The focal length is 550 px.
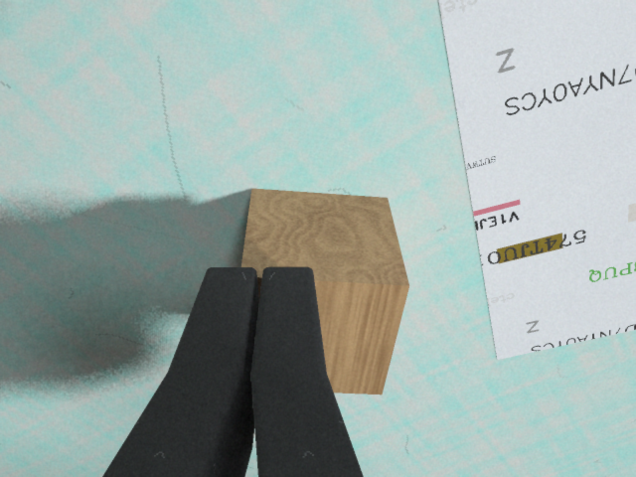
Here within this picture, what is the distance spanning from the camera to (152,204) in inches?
5.12

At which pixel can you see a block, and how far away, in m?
[343,274], 0.105 m

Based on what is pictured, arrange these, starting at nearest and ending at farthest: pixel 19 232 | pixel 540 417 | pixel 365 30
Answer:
pixel 365 30 < pixel 19 232 < pixel 540 417

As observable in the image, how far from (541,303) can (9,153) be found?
0.138 m

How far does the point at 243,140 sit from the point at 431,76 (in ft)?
0.139

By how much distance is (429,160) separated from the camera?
0.411 ft

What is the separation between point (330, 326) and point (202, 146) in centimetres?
4.9

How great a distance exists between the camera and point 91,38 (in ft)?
0.353

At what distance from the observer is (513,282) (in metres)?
0.147

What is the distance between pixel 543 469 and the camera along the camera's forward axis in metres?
0.201

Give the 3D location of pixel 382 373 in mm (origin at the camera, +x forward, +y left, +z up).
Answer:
(119, -14, -29)

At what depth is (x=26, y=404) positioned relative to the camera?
171mm

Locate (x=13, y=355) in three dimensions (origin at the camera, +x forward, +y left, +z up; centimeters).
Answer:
(15.8, 8.8, -3.4)

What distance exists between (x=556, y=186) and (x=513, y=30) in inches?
1.58

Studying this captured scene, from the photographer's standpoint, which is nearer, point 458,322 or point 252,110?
point 252,110

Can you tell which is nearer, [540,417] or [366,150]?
[366,150]

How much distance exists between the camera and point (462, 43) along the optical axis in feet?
0.360

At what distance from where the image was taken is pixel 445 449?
0.192 metres
